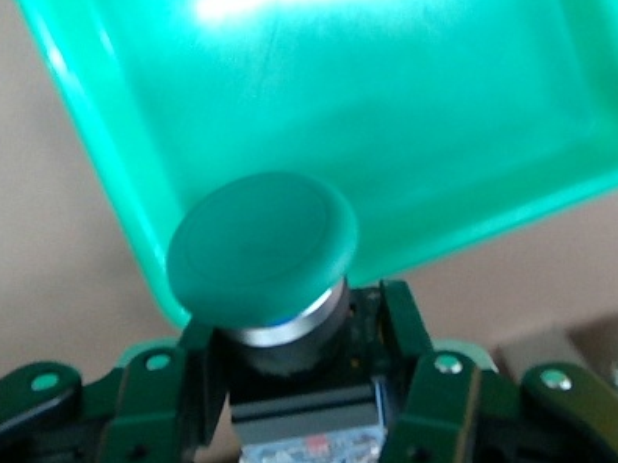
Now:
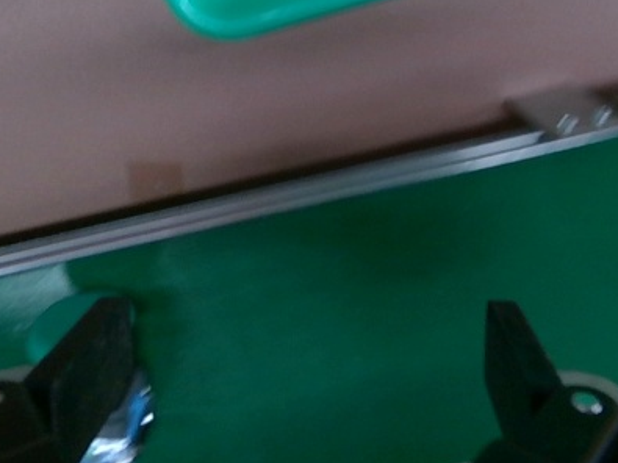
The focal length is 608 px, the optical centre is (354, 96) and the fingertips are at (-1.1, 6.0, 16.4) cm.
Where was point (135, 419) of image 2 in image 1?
out of view
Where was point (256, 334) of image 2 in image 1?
out of view
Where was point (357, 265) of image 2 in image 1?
out of view
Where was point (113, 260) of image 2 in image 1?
out of view
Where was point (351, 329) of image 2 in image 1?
out of view
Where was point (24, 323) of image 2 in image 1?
out of view
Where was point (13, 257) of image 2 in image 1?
out of view
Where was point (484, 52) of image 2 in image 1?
[471, 304]
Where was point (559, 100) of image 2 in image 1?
[546, 358]
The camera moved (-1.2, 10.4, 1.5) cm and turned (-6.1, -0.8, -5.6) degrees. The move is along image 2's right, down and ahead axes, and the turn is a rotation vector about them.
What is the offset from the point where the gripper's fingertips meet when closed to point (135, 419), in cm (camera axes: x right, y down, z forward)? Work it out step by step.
Same point in image 1: out of view, so can't triangulate
Depth ≈ 26.5 cm
Right of the camera ≈ -9.7 cm
Down from the camera ≈ 14.3 cm
Offset = (right, down, depth) − fingertips = (-9.7, 14.3, 26.5) − (-1.1, 6.0, 16.4) = (-8.6, 8.3, 10.1) cm
Would closing now pinch that exact spot? no
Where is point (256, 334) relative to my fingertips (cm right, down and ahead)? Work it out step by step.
Same point in image 1: out of view, so can't triangulate
Depth ≈ 26.7 cm
Right of the camera = (x − centre x) × depth / focal length = (256 − 354) × 26.7 / 608 = -4.3 cm
Down from the camera = (y − centre y) × depth / focal length = (334 − 96) × 26.7 / 608 = 10.5 cm
Offset = (right, down, depth) − fingertips = (-4.3, 10.5, 26.7) − (-1.1, 6.0, 16.4) = (-3.2, 4.5, 10.3) cm
Would closing now pinch that exact spot? no
